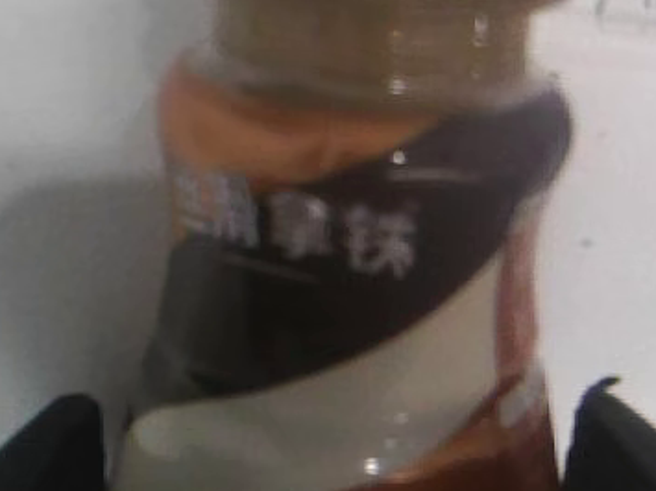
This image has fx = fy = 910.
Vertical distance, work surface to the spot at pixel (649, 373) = 0.0 in
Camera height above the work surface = 4.1 in
